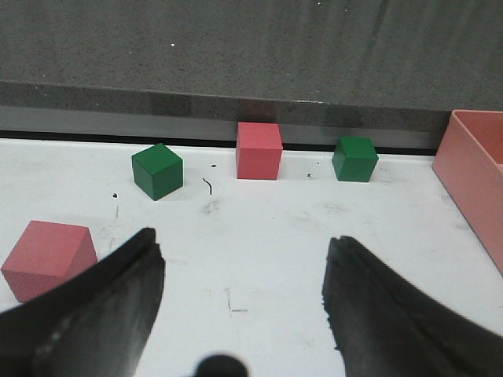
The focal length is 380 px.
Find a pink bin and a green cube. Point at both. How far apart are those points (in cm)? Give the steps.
Pink bin: at (468, 160), depth ≈ 53.5 cm
Green cube: at (158, 166), depth ≈ 49.4 cm
Gap in the image plane ≈ 41.9 cm
Depth gap = 53.5 - 49.4 = 4.1 cm
Straight-line distance = sqrt(gap in the image plane^2 + depth gap^2) = sqrt(41.9^2 + 4.1^2) = 42.1 cm
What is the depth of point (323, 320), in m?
0.413
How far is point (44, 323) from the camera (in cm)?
6.6
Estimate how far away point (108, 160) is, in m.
0.565
